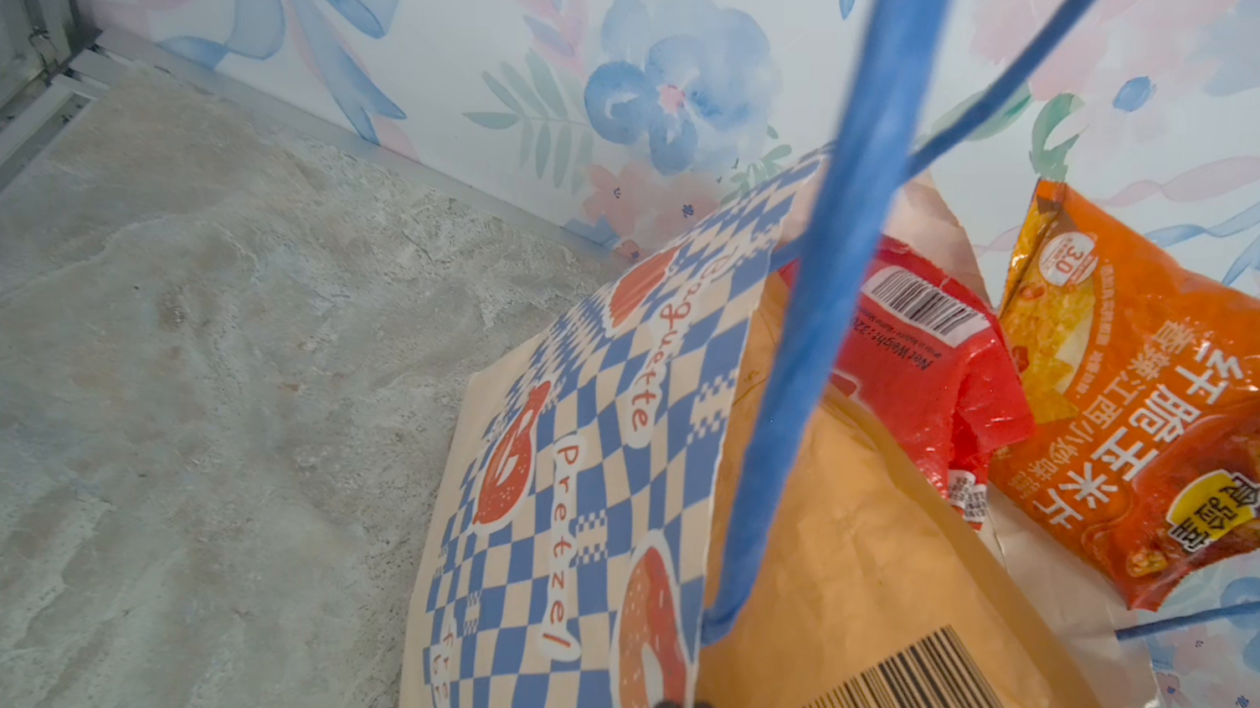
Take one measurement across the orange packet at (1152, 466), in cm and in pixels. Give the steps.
Real span: about 12.2 cm
Edge pixels: (1098, 568), (1245, 295)
Apparent span = sqrt((1245 - 1098)^2 + (568 - 295)^2) = 310 px
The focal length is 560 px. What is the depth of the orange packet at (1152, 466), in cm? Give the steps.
Depth = focal length * real span / apparent span = 560 * 12.2 / 310 = 22.0 cm
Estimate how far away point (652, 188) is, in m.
0.512
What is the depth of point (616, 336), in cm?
15.4
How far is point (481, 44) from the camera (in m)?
0.417
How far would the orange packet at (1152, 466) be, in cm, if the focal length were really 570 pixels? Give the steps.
Depth = focal length * real span / apparent span = 570 * 12.2 / 310 = 22.4 cm
